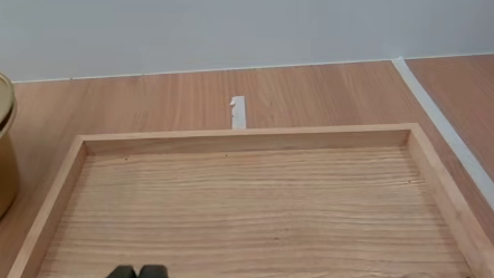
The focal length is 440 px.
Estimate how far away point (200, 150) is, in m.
0.335
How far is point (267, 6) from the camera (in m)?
0.415
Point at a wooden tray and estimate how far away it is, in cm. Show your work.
Location: (303, 235)
Edge pixels: (32, 227), (485, 236)
Apparent size = sqrt((485 - 32)^2 + (236 - 227)^2) = 453 px
True size: about 25.9 cm
Depth = focal length * true size / apparent size = 440 * 25.9 / 453 = 25.2 cm
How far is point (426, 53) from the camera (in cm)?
43.5
